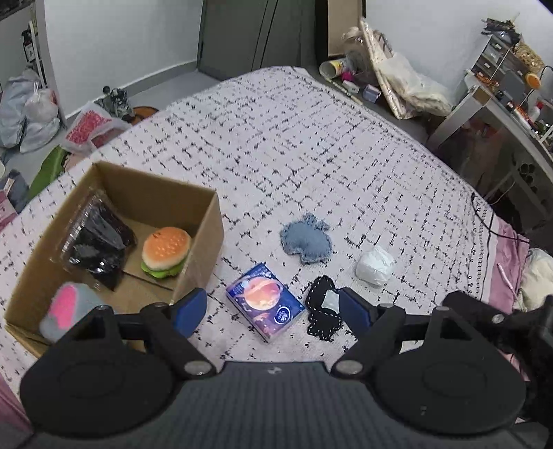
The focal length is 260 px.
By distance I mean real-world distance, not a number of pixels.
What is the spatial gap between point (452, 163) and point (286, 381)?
3.273ft

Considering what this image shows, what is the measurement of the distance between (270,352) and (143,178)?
0.217 m

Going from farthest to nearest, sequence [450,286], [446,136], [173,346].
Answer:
1. [446,136]
2. [450,286]
3. [173,346]

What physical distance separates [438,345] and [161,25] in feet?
5.128

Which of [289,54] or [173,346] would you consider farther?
[289,54]

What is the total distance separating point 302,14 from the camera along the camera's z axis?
22.68 inches

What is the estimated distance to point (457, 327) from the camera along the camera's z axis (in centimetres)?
7.3

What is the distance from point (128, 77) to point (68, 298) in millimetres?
1378

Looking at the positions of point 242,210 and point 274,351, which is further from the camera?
point 242,210

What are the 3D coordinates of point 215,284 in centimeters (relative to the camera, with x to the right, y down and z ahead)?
(-6.9, 6.7, 27.9)

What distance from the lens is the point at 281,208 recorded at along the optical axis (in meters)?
0.345

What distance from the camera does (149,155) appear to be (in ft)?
1.162

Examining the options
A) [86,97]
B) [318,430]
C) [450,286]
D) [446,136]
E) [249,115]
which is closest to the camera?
[318,430]

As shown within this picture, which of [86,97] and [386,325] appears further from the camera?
[86,97]

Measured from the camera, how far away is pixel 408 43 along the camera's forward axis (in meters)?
0.721

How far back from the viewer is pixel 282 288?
0.263 m

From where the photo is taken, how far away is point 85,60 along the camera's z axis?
759mm

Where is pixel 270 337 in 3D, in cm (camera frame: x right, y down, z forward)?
(-0.6, 11.0, 23.4)

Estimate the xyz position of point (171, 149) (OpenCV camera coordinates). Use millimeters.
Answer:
(-164, -119, 370)

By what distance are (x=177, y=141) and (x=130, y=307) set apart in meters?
0.266

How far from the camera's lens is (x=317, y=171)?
40.1 cm

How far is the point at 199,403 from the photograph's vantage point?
0.045 metres

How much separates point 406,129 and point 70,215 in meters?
0.766
